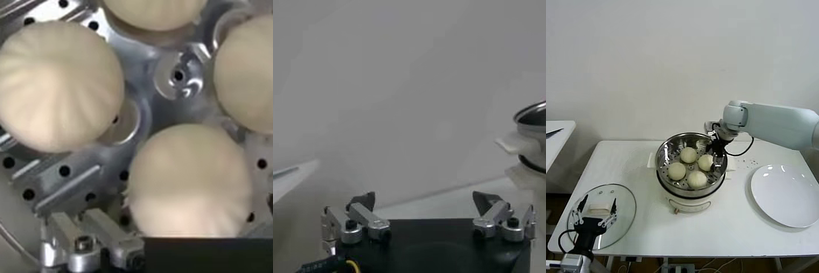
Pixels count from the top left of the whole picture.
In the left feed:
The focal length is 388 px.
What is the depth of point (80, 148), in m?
0.241
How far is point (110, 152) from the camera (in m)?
0.244
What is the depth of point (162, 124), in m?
0.252
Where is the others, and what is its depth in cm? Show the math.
Pixel: (55, 88)
Edges: (2, 44), (109, 127)
Apparent size = √((109 - 2)² + (127 - 44)²) = 135 px
Physical size ≈ 7.3 cm
Distance = focal length × physical size / apparent size = 388 × 7.3 / 135 = 21.0 cm
